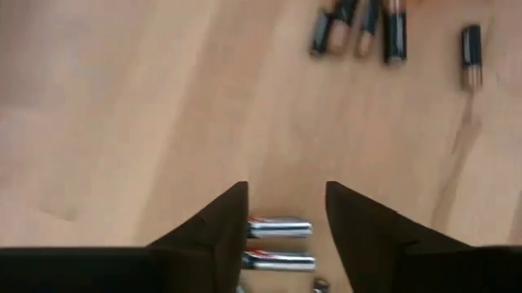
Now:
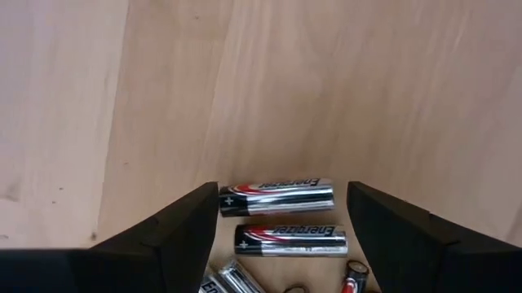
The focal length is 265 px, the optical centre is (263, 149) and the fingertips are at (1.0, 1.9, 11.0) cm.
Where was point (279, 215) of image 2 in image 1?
[270, 241]
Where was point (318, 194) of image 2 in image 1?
[297, 226]
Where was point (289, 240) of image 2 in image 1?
[276, 258]
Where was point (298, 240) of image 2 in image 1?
[282, 259]
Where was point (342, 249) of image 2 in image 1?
[312, 265]
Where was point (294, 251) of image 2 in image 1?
[280, 266]
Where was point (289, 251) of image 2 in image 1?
[276, 265]
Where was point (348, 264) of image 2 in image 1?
[315, 280]
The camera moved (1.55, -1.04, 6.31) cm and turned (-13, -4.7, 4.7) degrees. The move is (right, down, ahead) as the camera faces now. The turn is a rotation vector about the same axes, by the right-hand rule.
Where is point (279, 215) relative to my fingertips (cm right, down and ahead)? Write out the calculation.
In image 1: (270, 241)
Lens distortion: small
With the camera's turn undone = (270, 241) rotated by (13, 4.7, -4.7) degrees = (296, 176)
Parallax in y = 176 − 215 = -39 px
Pixels from centre = 176 − 149 = 27 px
Depth = (focal length × move down − pixels from centre × move ahead) / parallax = (265 × (-1.04) − 27 × 6.31) / (-39) = (-275.6 − 170.37) / (-39) = -445.97 / (-39) = 11.4 cm
Right of the camera = (x − centre x) × depth / focal length = (279 − 263) × 11.4 / 265 = 0.7 cm
Down from the camera = (y − centre y) × depth / focal length = (215 − 149) × 11.4 / 265 = 2.8 cm
From the fingertips = (right, down, depth) − fingertips = (0.7, 2.8, 11.4) − (1.0, 1.9, 11.0) = (-0.3, 0.9, 0.4) cm
Between the fingers? maybe
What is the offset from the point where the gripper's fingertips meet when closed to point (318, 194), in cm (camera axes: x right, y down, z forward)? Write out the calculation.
In image 1: (297, 226)
Lens distortion: small
With the camera's turn undone = (297, 226) rotated by (13, 4.7, -4.7) degrees = (321, 161)
Parallax in y = 161 − 194 = -33 px
Pixels from centre = 161 − 149 = 12 px
Depth = (focal length × move down − pixels from centre × move ahead) / parallax = (265 × (-1.04) − 12 × 6.31) / (-33) = (-275.6 − 75.72) / (-33) = -351.32 / (-33) = 10.6 cm
Right of the camera = (x − centre x) × depth / focal length = (318 − 263) × 10.6 / 265 = 2.2 cm
Down from the camera = (y − centre y) × depth / focal length = (194 − 149) × 10.6 / 265 = 1.8 cm
From the fingertips = (right, down, depth) − fingertips = (2.2, 1.8, 10.6) − (1.0, 1.9, 11.0) = (1.2, -0.1, -0.4) cm
Between the fingers? yes
